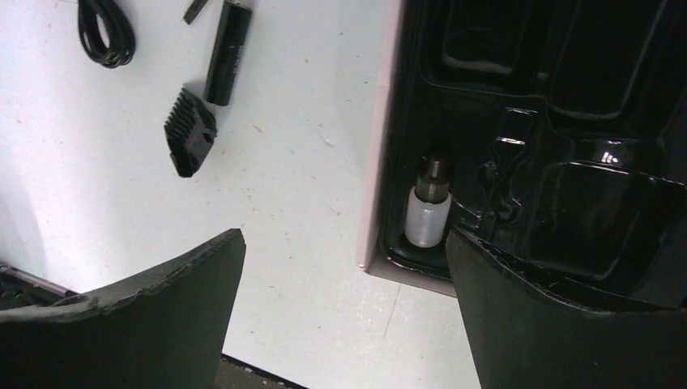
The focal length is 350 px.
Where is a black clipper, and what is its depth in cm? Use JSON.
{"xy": [228, 50], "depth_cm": 22.3}
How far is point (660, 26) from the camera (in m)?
0.145
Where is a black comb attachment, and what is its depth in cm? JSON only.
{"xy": [192, 132], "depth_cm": 26.0}
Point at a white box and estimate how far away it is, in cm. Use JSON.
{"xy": [379, 155], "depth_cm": 16.6}
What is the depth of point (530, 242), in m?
0.167
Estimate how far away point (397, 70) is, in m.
0.152
